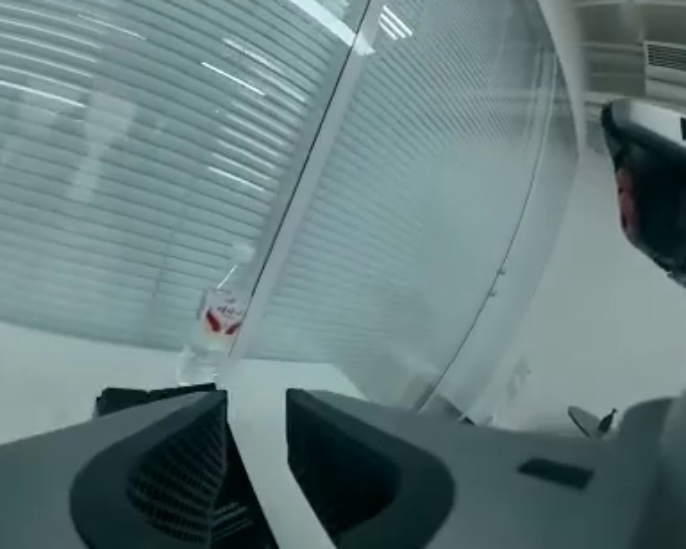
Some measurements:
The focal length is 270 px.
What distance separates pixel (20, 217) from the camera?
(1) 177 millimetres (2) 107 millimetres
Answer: 1
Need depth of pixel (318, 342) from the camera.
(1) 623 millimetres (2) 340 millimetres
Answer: 1
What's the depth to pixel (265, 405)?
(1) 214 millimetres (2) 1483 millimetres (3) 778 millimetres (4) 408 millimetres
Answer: 4
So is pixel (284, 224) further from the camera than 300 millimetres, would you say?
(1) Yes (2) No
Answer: 1
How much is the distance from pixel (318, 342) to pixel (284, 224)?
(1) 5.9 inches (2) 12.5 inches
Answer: 2
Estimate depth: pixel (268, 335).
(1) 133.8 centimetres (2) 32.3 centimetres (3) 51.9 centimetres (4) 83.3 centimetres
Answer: 3
